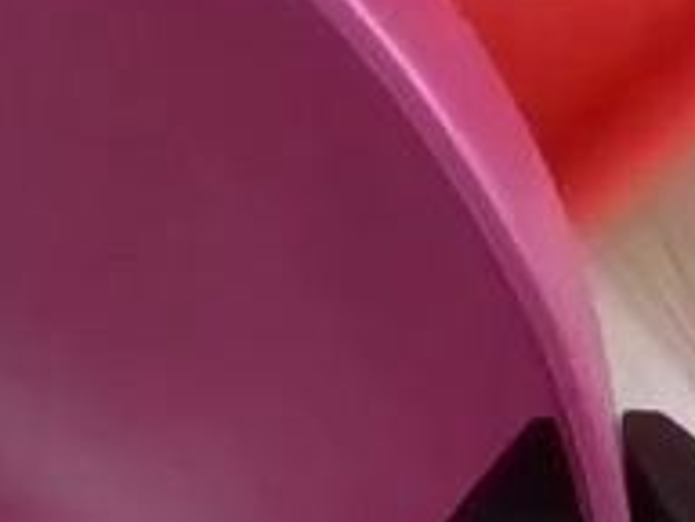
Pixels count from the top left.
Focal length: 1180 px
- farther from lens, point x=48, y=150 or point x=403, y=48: point x=48, y=150
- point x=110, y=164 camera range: 14 cm
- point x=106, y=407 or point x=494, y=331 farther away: point x=106, y=407
